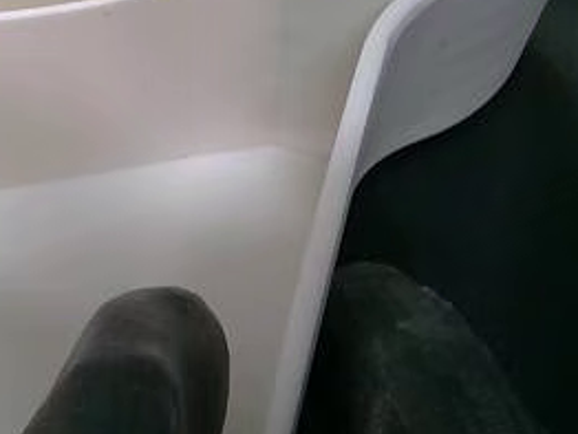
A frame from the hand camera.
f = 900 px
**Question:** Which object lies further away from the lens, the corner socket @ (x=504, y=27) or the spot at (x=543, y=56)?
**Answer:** spot at (x=543, y=56)

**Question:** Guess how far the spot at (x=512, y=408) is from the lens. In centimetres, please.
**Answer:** 6.9

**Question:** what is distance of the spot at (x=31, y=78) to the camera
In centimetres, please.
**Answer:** 12.5

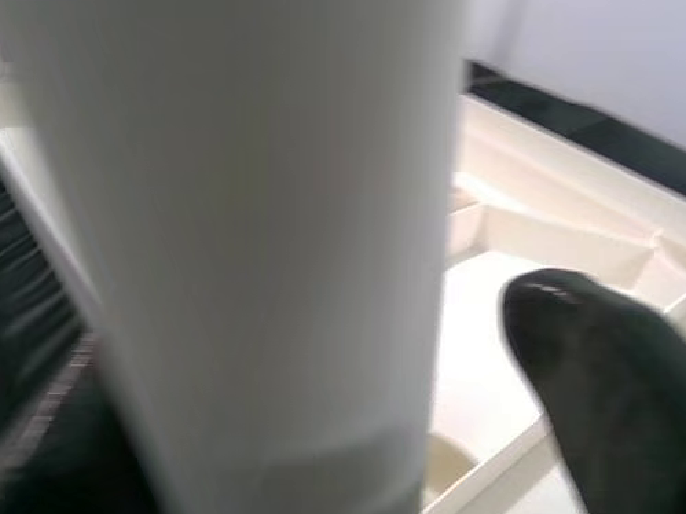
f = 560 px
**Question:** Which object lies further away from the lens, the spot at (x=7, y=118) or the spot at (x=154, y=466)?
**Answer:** spot at (x=7, y=118)

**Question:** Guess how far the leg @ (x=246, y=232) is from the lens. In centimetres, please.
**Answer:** 6.2

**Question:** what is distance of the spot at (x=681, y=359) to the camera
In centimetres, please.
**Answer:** 6.8

